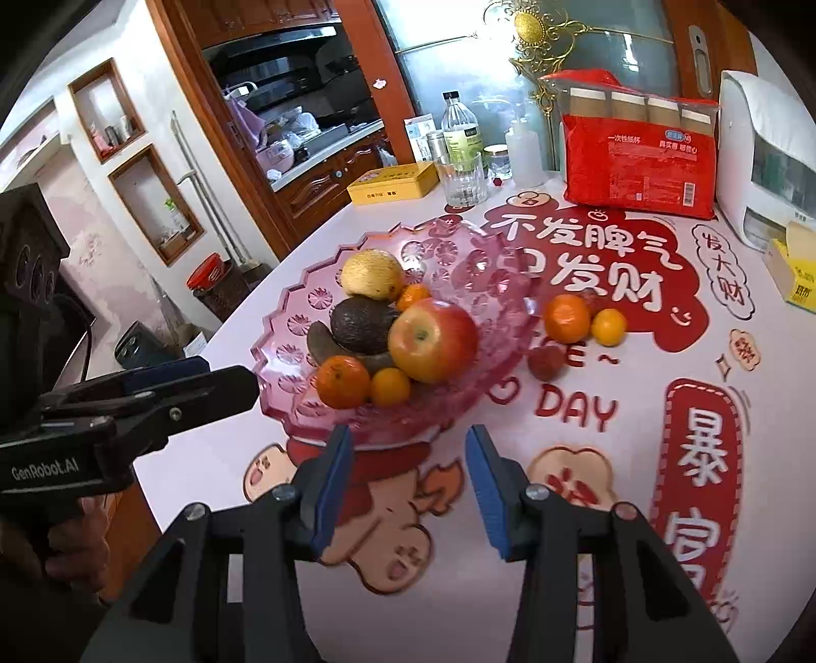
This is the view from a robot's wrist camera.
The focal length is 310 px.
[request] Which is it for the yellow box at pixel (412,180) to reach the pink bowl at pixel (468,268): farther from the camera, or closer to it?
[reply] closer
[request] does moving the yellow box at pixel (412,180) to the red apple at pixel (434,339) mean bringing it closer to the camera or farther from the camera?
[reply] closer
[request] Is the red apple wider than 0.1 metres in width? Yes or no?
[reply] No.
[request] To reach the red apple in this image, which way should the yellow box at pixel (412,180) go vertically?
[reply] down
